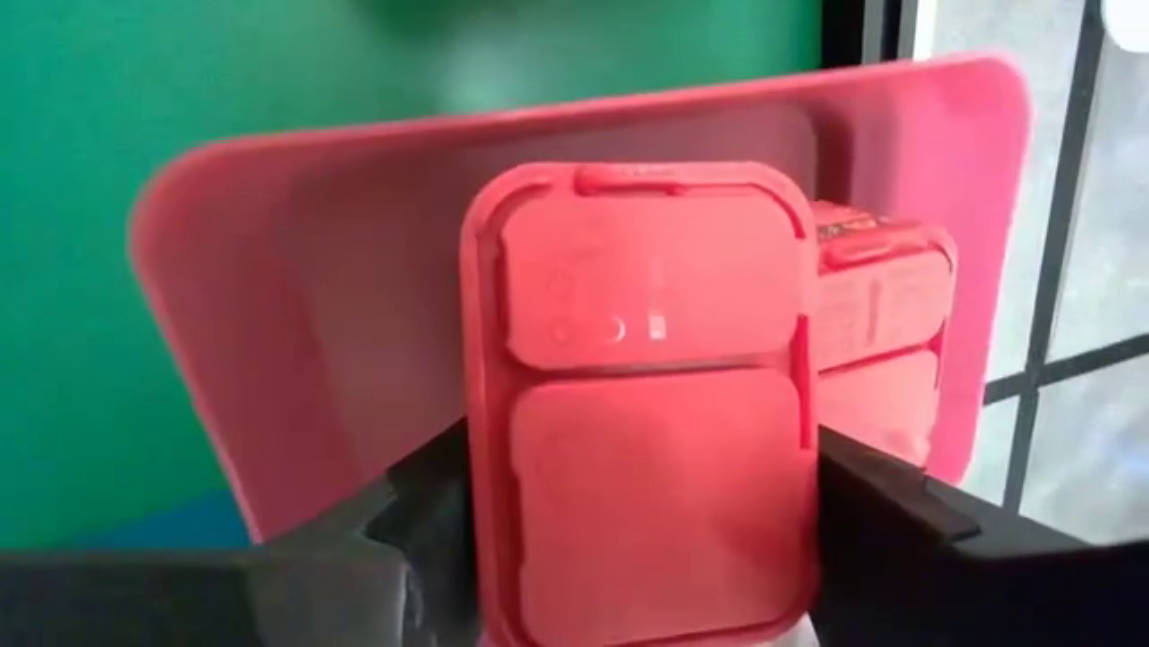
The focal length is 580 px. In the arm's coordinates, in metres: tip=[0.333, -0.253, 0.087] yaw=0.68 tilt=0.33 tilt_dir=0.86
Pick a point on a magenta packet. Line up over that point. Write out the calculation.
Magenta packet: pixel (640, 396)
Where the gripper would land: (637, 424)
Error right in the picture ≈ -0.013 m
Error up in the picture ≈ 0.021 m
Picture right, in the arm's axes = (cos(yaw), sin(yaw)) = (cos(0.68), sin(0.68)) = (0.778, 0.629)
Picture up, in the arm's axes = (-sin(yaw), cos(yaw)) = (-0.629, 0.778)
Move = error right × picture right + error up × picture up = -0.013 × (0.778, 0.629) + 0.021 × (-0.629, 0.778) = (-0.023, 0.008) m
New position = tip + move = (0.333, -0.253) + (-0.023, 0.008) = (0.310, -0.245) m
Length of the move = √((-0.023)² + 0.008²) = 0.024 m
Lined up already (within 0.02 m)? 0.024 ≥ 0.02, so no
